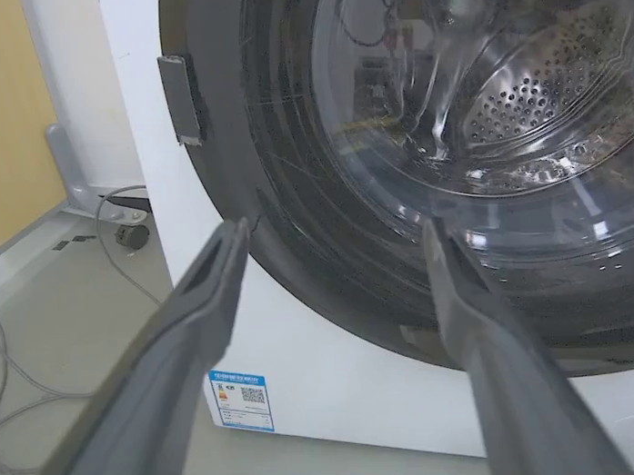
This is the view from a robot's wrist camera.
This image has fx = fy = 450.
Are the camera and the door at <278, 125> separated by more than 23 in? no
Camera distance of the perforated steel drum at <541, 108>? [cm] Maybe 33.1 cm.
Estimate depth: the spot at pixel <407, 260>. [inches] I'd estimate 14.6 in.
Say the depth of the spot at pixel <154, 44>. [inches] Its depth is about 12.4 in.
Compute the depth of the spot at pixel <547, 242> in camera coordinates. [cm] The spot at pixel <547, 242> sits about 35.8 cm away.
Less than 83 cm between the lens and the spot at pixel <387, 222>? yes
